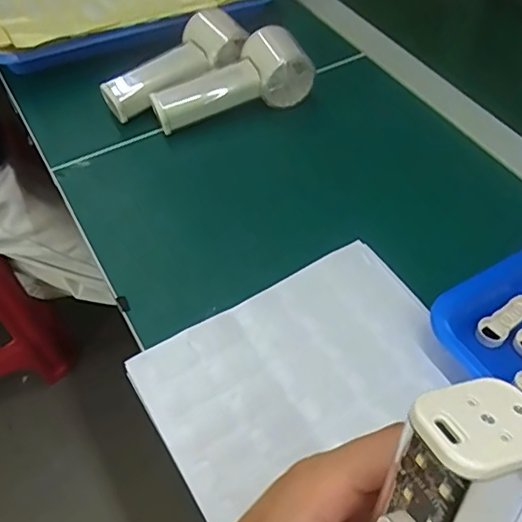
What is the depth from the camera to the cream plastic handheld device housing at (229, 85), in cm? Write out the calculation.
Opposite edges: (165, 134), (305, 52)
Physical size across the view ≈ 15.1 cm
Size in the image = √((305 - 165)² + (134 - 52)²) = 162 px
Focal length ≈ 550 px
Distance from the camera = focal length × physical size / size in the image = 550 × 15.1 / 162 = 51.3 cm
